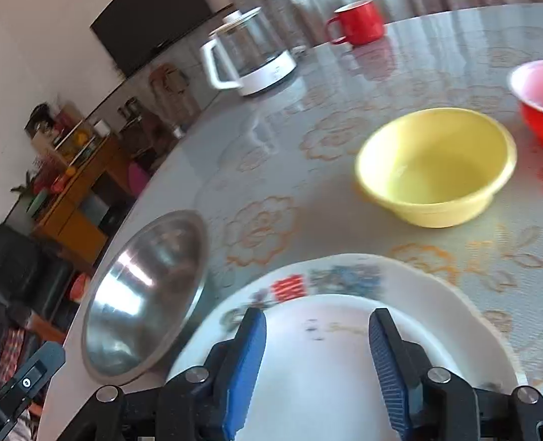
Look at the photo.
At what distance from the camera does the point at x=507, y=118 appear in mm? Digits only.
218

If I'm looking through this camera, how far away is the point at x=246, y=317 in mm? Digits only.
112

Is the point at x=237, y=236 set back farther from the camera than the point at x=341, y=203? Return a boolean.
True

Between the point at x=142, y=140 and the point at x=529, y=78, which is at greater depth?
point at x=142, y=140

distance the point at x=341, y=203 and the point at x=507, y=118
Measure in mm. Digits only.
185

